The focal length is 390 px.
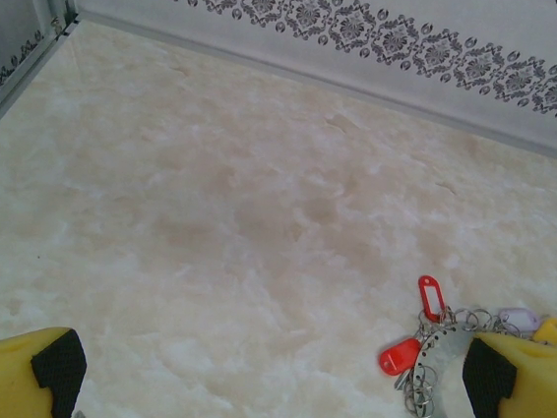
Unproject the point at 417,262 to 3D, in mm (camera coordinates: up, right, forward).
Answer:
(-57, 149, 416)

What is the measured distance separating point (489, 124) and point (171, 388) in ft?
1.829

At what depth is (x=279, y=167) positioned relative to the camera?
0.443 metres

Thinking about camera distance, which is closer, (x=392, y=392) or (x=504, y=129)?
(x=392, y=392)

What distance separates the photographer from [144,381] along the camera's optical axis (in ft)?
0.980

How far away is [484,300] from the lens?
41.0cm

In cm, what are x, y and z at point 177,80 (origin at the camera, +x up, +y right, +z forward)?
(16.1, -12.6, 48.1)

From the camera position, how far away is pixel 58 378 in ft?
0.277

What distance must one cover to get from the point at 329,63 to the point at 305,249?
0.293 m

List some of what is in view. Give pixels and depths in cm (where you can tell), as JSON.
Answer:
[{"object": "keyring", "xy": [444, 364]}, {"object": "pale purple tag", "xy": [518, 316], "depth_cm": 40.7}]

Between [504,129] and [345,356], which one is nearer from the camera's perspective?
[345,356]

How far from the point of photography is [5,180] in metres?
0.360

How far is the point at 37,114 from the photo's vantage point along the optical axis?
16.05 inches

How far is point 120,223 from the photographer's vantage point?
36.4cm

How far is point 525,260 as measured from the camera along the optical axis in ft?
1.485

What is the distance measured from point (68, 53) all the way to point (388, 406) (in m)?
0.520

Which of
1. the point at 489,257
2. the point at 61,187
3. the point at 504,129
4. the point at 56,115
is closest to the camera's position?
the point at 61,187

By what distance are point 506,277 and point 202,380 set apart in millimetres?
343
